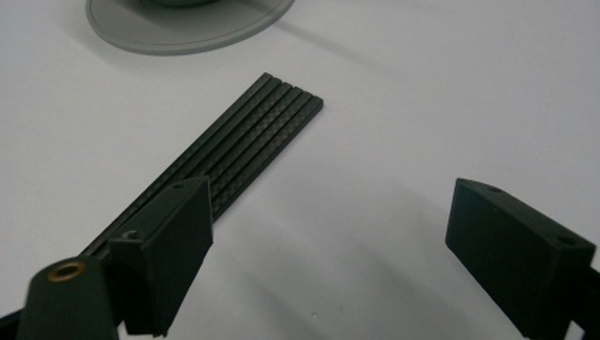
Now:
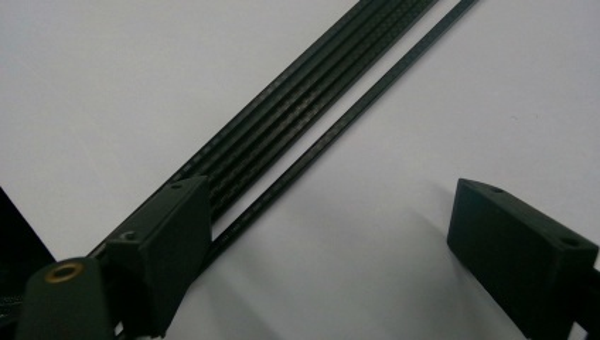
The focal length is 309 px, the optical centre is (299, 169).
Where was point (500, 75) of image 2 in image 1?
[317, 246]
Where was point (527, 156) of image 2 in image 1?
out of view
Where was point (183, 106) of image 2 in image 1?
out of view
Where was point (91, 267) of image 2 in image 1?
on the gripper
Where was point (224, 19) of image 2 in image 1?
[43, 177]
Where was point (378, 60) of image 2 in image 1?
hidden
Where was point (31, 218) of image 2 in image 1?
out of view
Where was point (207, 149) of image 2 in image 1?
moved
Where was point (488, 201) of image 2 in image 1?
on the gripper
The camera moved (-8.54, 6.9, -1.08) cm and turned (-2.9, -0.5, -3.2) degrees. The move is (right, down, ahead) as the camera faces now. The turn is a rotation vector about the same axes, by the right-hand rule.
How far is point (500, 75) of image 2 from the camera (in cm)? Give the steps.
Same point in image 1: (317, 246)
Lens distortion: small
Corrected for the turn = (317, 246) rotated by (2.9, 0.5, 3.2) degrees = (316, 231)
Shift in x = 316 − 500 = -184 px
Pixels from centre = 316 − 299 = 17 px
Depth = (focal length × move right − pixels from centre × move ahead) / shift = (309 × (-8.54) − 17 × (-1.08)) / (-184) = (-2638.86 − (-18.36)) / (-184) = -2620.5 / (-184) = 14.2 cm
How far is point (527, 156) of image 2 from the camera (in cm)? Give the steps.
Same point in image 1: out of view, so can't triangulate
Depth ≈ 12.0 cm
